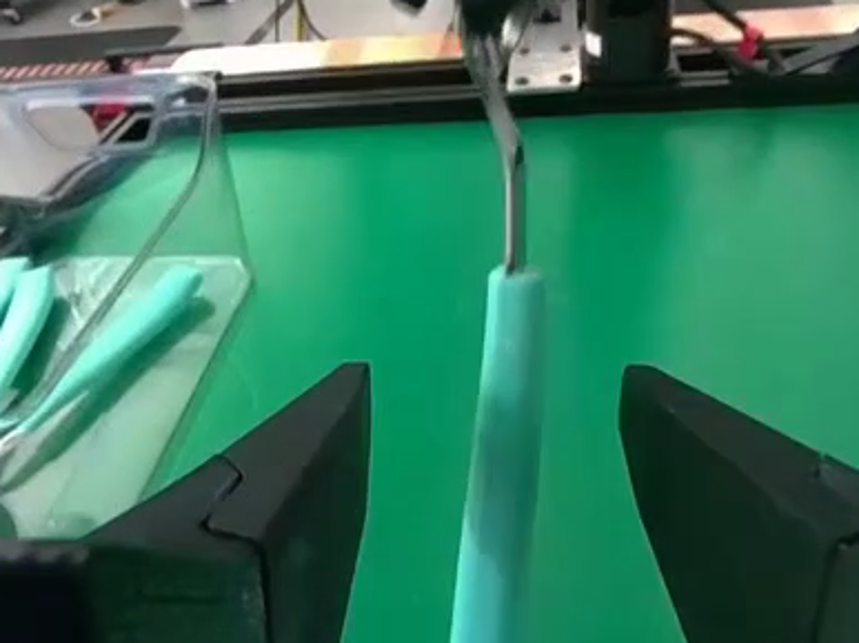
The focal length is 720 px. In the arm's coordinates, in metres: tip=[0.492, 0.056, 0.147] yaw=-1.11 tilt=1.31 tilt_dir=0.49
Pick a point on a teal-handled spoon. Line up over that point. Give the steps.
Teal-handled spoon: pixel (498, 415)
Where the gripper would land: (499, 393)
Offset right in the image ≈ 0.000 m
Offset up in the image ≈ -0.005 m
Image right, in the arm's axes = (cos(yaw), sin(yaw)) = (cos(-1.11), sin(-1.11)) = (0.445, -0.896)
Image up, in the arm's axes = (-sin(yaw), cos(yaw)) = (0.896, 0.445)
Move = offset right * image right + offset up * image up = 0.000 * (0.445, -0.896) + (-0.005) * (0.896, 0.445) = (-0.004, -0.002) m
New position = tip + move = (0.492, 0.056) + (-0.004, -0.002) = (0.488, 0.054) m
Distance to move = sqrt((-0.004)^2 + (-0.002)^2) = 0.004 m
Lined up before the move (within 0.02 m)? 0.004 < 0.02, so yes
